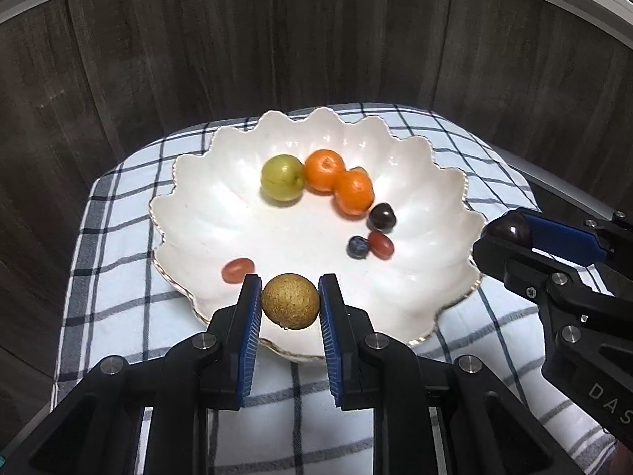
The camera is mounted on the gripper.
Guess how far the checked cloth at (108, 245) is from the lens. 29.1 cm.
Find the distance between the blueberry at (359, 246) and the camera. 26.9 cm.
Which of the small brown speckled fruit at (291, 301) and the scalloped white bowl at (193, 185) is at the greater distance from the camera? The scalloped white bowl.
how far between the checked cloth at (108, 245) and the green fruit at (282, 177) 20.2 cm.
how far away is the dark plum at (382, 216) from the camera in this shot 28.6 cm.
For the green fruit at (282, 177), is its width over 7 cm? No.
